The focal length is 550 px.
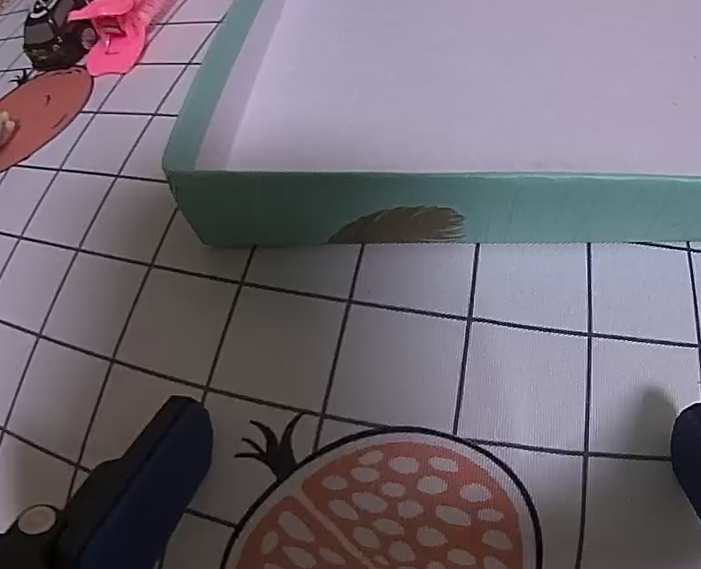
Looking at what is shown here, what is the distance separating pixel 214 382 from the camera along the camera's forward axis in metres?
0.128

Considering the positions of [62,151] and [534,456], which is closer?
[534,456]

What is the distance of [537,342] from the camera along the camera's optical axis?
0.402 ft

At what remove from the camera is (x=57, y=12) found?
0.637 ft

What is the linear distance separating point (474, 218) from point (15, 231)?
0.150 metres

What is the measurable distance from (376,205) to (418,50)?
0.086 meters

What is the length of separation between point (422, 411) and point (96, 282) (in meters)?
0.098

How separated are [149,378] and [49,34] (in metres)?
0.166

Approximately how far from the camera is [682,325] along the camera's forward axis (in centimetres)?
11.8

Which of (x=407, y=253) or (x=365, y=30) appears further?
(x=365, y=30)

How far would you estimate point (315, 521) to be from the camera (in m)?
0.109

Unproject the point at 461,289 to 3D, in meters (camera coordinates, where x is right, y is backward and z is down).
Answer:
(0.027, -0.132, 0.001)

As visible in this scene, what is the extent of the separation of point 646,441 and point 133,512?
0.104m

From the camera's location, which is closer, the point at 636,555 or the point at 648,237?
the point at 636,555

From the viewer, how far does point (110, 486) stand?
3.16 inches

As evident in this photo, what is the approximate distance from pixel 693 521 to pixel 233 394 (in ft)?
0.354

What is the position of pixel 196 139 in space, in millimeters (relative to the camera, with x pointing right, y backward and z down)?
(-41, -138, -37)

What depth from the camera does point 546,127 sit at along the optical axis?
0.508 feet

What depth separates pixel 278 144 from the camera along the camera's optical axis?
164mm

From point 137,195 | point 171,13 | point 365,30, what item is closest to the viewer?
point 137,195

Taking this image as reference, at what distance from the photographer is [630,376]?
115mm

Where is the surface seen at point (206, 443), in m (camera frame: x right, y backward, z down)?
(-0.031, -0.112, 0.034)

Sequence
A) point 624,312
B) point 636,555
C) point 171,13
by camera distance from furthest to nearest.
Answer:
point 171,13
point 624,312
point 636,555
